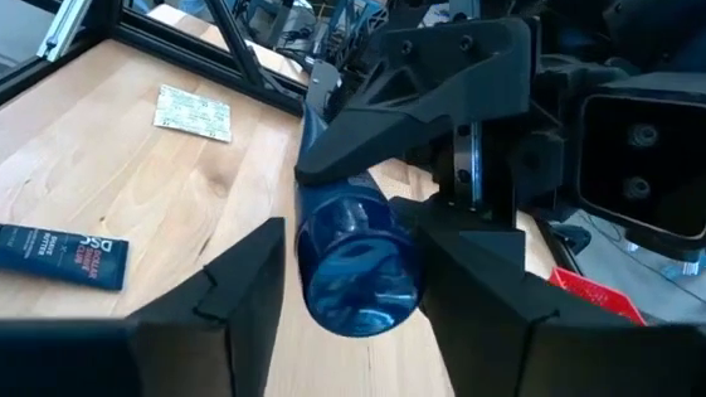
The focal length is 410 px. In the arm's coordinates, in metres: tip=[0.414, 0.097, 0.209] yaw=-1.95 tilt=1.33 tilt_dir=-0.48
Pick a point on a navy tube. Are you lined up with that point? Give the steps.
Navy tube: pixel (356, 251)
Spot straight below the gripper: (356, 236)
Offset right in the picture ≈ -0.007 m
Offset up in the picture ≈ -0.018 m
Picture right, in the arm's axes = (cos(yaw), sin(yaw)) = (cos(-1.95), sin(-1.95)) = (-0.370, -0.929)
Picture up, in the arm's axes = (-sin(yaw), cos(yaw)) = (0.929, -0.370)
Move = offset right * picture right + offset up * picture up = -0.007 * (-0.370, -0.929) + (-0.018) * (0.929, -0.370) = (-0.014, 0.013) m
New position = tip + move = (0.414, 0.097) + (-0.014, 0.013) = (0.400, 0.110) m
Length of the move = sqrt((-0.014)^2 + 0.013^2) = 0.019 m
Lined up (within 0.02 m)? 0.019 < 0.02, so yes
